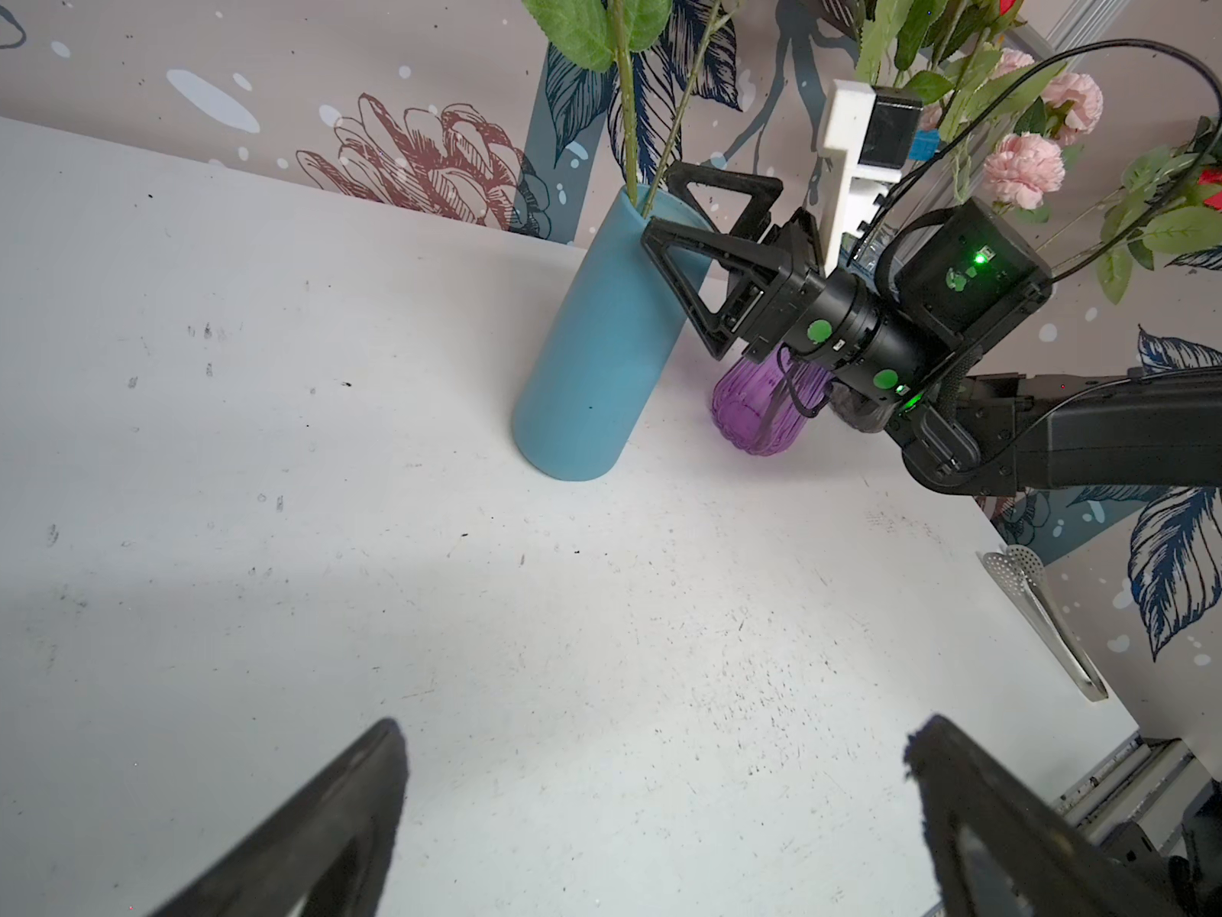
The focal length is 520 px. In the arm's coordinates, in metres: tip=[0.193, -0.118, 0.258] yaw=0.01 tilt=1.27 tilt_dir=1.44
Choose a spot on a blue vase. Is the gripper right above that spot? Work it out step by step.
Blue vase: pixel (618, 322)
Where the gripper would land: (438, 901)
Offset right in the picture ≈ 0.020 m
Offset up in the picture ≈ 0.279 m
Picture right, in the arm's axes = (cos(yaw), sin(yaw)) = (cos(0.01), sin(0.01)) = (1.000, 0.010)
Picture up, in the arm's axes = (-sin(yaw), cos(yaw)) = (-0.010, 1.000)
Move = offset right · picture right + offset up · picture up = 0.020 · (1.000, 0.010) + 0.279 · (-0.010, 1.000) = (0.017, 0.279) m
New position = tip + move = (0.193, -0.118) + (0.017, 0.279) = (0.210, 0.161) m
Length of the move = √(0.017² + 0.279²) = 0.280 m
Lined up (within 0.02 m)? 0.280 ≥ 0.02, so no
